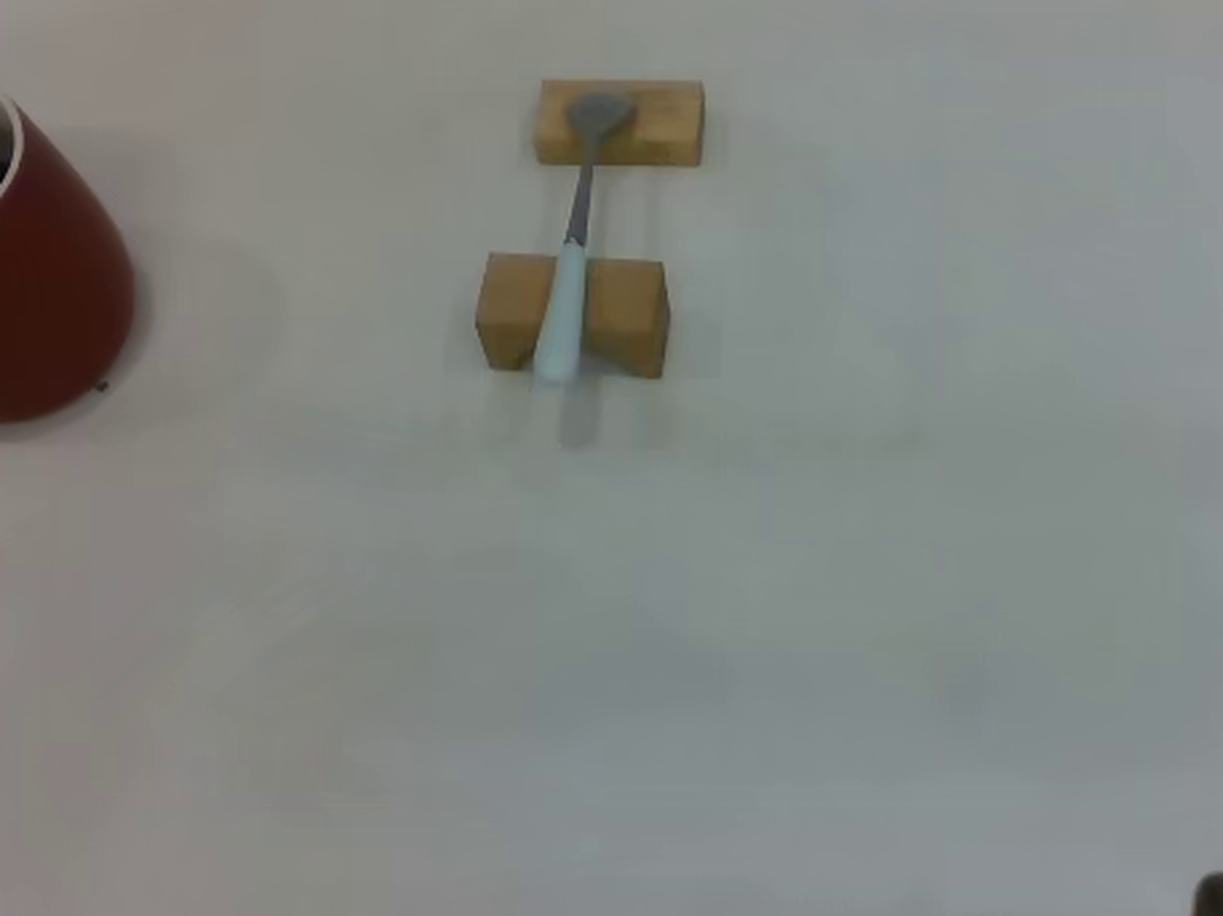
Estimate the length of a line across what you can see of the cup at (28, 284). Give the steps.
Physical size ≈ 10.4 cm
Edge pixels: (28, 118), (28, 420)
Apparent size = 420 − 118 = 302 px
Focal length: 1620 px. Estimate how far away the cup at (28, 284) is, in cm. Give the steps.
Depth = focal length × physical size ÷ apparent size = 1620 × 10.4 ÷ 302 = 55.8 cm
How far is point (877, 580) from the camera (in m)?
0.530
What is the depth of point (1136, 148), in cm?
61.8
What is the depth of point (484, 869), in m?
0.487
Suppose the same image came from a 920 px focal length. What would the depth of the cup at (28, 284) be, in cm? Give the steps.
Depth = focal length × physical size ÷ apparent size = 920 × 10.4 ÷ 302 = 31.7 cm
